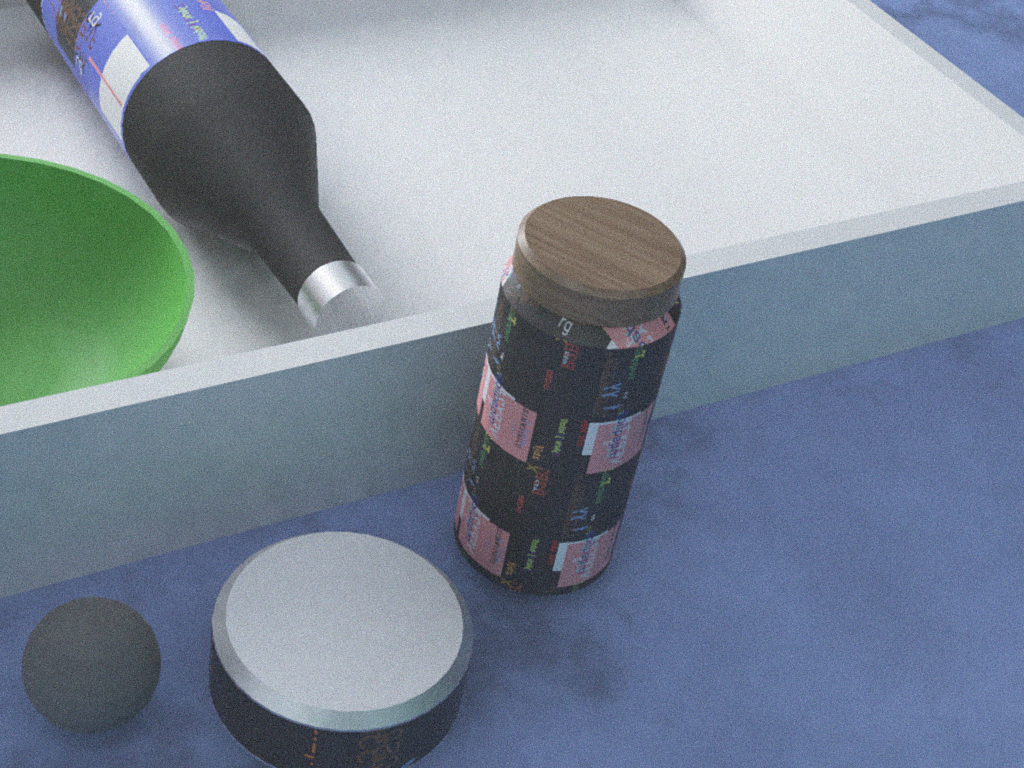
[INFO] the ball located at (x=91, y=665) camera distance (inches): 20.0
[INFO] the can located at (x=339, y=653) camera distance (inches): 20.9
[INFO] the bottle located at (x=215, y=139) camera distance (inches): 27.1
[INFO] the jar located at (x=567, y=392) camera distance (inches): 21.3
